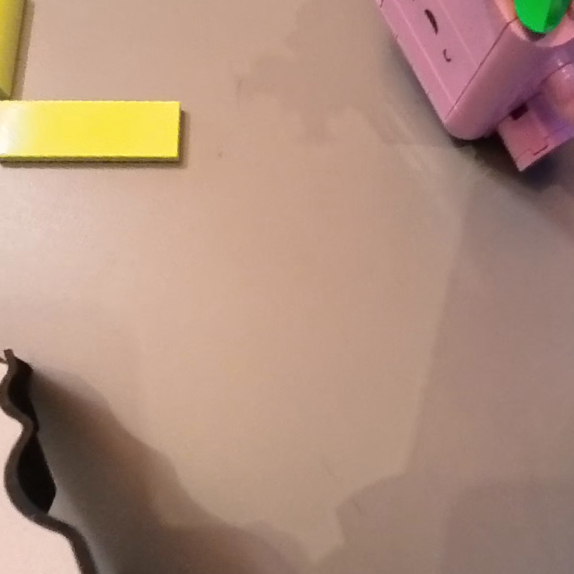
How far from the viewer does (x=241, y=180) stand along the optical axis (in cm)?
16.0

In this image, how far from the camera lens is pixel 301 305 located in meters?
0.146

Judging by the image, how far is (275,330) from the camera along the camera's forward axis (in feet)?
0.474

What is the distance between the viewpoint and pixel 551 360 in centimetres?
13.5
